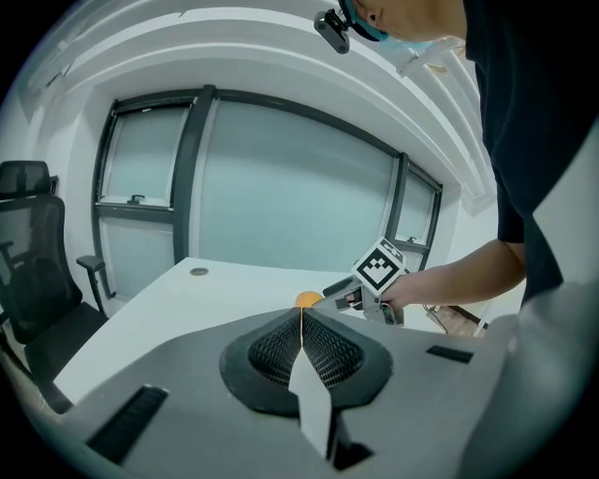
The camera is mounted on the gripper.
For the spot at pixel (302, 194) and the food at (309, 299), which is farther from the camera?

The spot at pixel (302, 194).

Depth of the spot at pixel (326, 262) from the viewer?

1190 millimetres.

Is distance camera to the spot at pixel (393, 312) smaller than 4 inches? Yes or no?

No.

